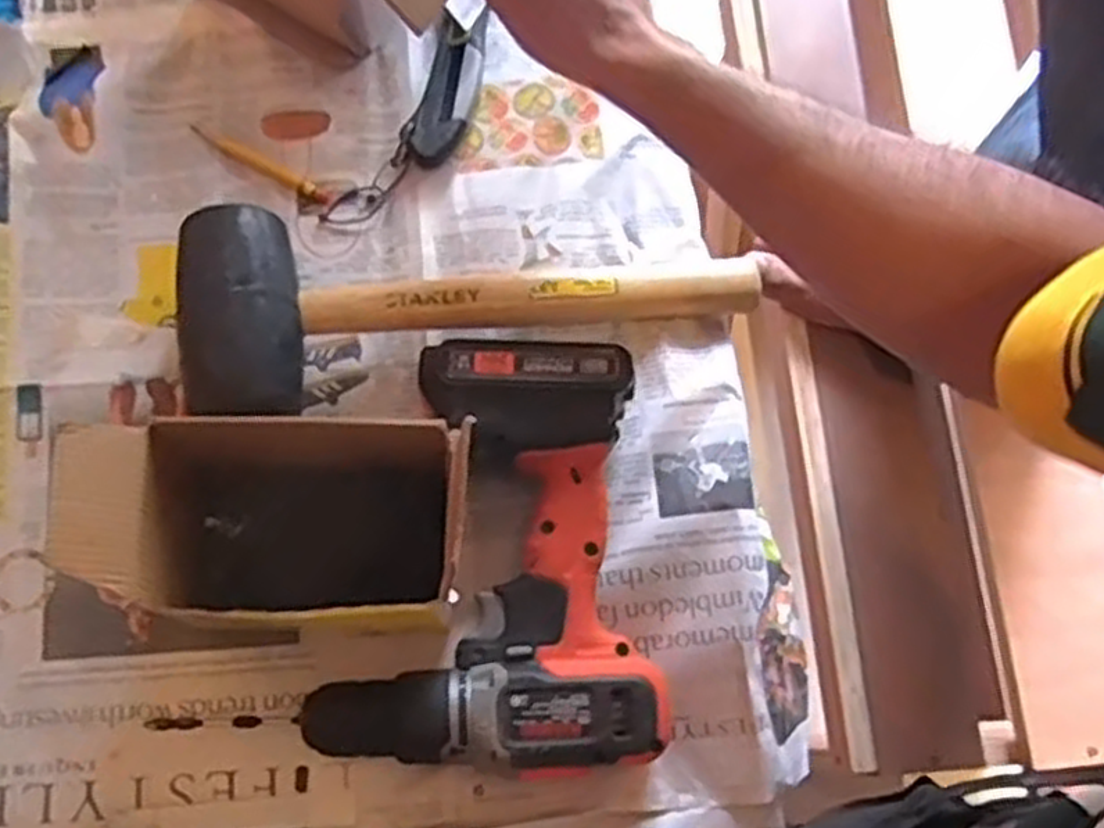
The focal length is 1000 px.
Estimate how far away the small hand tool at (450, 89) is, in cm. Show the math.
Opposite edges: (482, 8), (424, 171)
True size parallel to the image plane ≈ 10.9 cm
Apparent size = sqrt((482 - 424)^2 + (171 - 8)^2) = 173 px
Distance from the camera = focal length * true size / apparent size = 1000 * 10.9 / 173 = 63.0 cm
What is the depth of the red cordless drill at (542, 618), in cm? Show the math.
Opposite edges: (482, 339), (482, 766)
True size parallel to the image plane ≈ 23.0 cm
Apparent size = 766 - 339 = 427 px
Distance from the camera = focal length * true size / apparent size = 1000 * 23.0 / 427 = 53.9 cm
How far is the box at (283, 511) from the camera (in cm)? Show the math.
Opposite edges: (47, 519), (463, 527)
True size parallel to the image plane ≈ 21.6 cm
Apparent size = sqrt((463 - 47)^2 + (527 - 519)^2) = 416 px
Distance from the camera = focal length * true size / apparent size = 1000 * 21.6 / 416 = 51.9 cm
